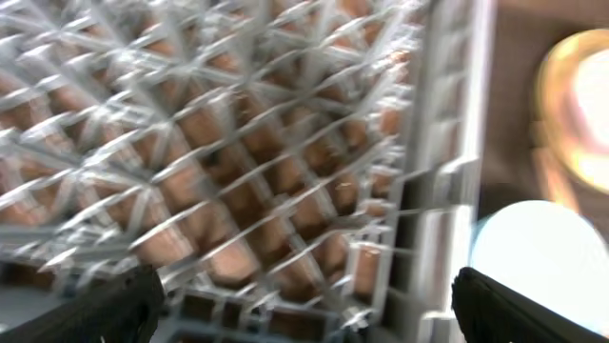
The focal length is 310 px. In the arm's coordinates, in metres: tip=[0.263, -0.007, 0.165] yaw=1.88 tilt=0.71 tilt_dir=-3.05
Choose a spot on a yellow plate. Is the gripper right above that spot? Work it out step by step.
Yellow plate: pixel (586, 162)
Going straight down, the gripper lands at: (268, 258)
Error right in the image ~ 0.309 m
Error up in the image ~ 0.092 m
Image right, in the arm's axes = (cos(yaw), sin(yaw)) = (cos(1.88), sin(1.88)) = (-0.304, 0.953)
Image up, in the arm's axes = (-sin(yaw), cos(yaw)) = (-0.953, -0.304)
Move = error right * image right + error up * image up = 0.309 * (-0.304, 0.953) + 0.092 * (-0.953, -0.304) = (-0.182, 0.267) m
Target = tip + move = (0.263, -0.007) + (-0.182, 0.267) = (0.081, 0.260) m
Length of the move = sqrt((-0.182)**2 + 0.267**2) = 0.323 m
Lined up (within 0.02 m)? 0.323 >= 0.02, so no
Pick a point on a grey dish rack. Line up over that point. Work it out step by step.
Grey dish rack: pixel (434, 191)
Going straight down, the gripper lands at: (268, 258)
Error right in the image ~ 0.111 m
Error up in the image ~ 0.049 m
Image right, in the arm's axes = (cos(yaw), sin(yaw)) = (cos(1.88), sin(1.88)) = (-0.304, 0.953)
Image up, in the arm's axes = (-sin(yaw), cos(yaw)) = (-0.953, -0.304)
Move = error right * image right + error up * image up = 0.111 * (-0.304, 0.953) + 0.049 * (-0.953, -0.304) = (-0.080, 0.091) m
Target = tip + move = (0.263, -0.007) + (-0.080, 0.091) = (0.183, 0.084) m
Length of the move = sqrt((-0.080)**2 + 0.091**2) = 0.121 m
Lined up before moving (within 0.02 m)? 0.121 >= 0.02, so no
